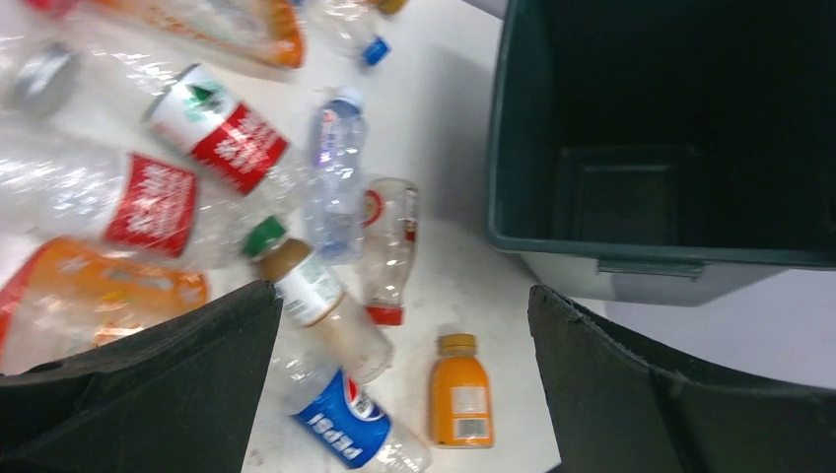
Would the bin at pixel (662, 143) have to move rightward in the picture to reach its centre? No.
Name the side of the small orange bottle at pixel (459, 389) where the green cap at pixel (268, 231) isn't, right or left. Right.
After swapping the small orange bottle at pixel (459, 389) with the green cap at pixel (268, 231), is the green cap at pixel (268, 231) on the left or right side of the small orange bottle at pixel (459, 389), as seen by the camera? Right.
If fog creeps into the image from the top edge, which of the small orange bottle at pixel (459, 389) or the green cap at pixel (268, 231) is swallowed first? The green cap.
